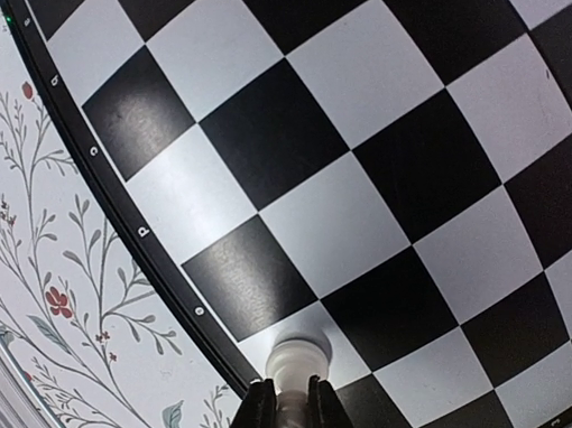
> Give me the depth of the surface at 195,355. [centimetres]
14.4 cm.
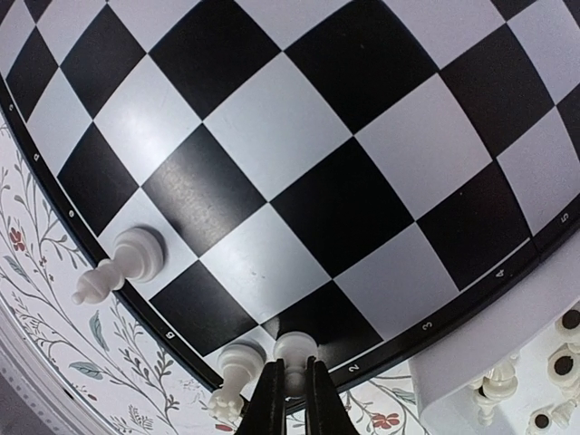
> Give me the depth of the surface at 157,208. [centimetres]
9.7 cm.
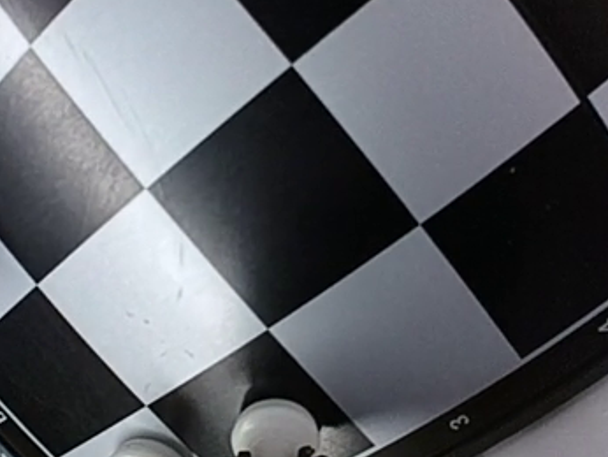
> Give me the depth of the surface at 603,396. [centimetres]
9.8 cm.
